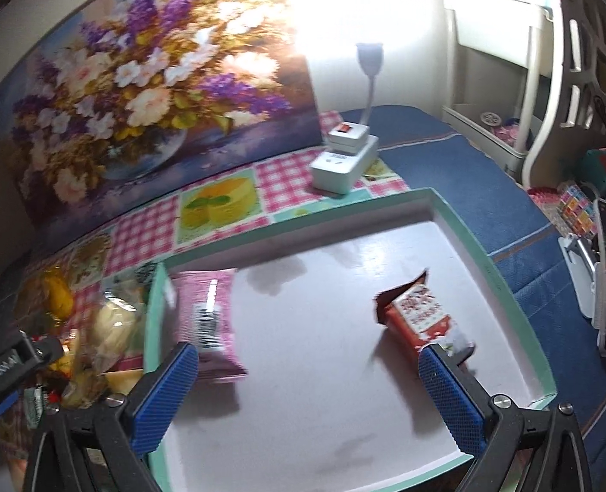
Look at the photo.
**Identify the one closer to the camera: the tray at <452, 250> or the spot at pixel <486, 326>. If something is missing from the image, reply "None".**
The spot at pixel <486, 326>.

**How far off is the spot at pixel <288, 185> from whoever took this picture?**
Approx. 33.8 centimeters.

**distance from the spot at pixel <396, 123> to the spot at pixel <390, 299>?**
Approx. 37.6 centimeters.

